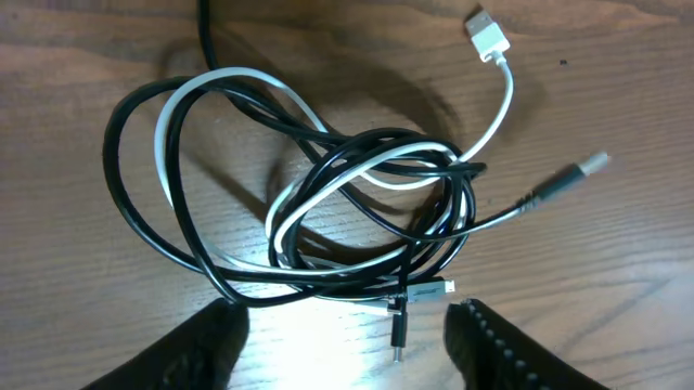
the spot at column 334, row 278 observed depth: 7.1 inches
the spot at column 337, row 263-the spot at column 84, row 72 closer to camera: The spot at column 84, row 72
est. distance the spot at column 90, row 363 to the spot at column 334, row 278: 5.4 inches
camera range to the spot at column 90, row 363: 7.3 inches
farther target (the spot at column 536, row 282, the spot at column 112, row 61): The spot at column 536, row 282
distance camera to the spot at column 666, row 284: 10.4 inches
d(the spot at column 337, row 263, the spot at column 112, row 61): 5.7 inches
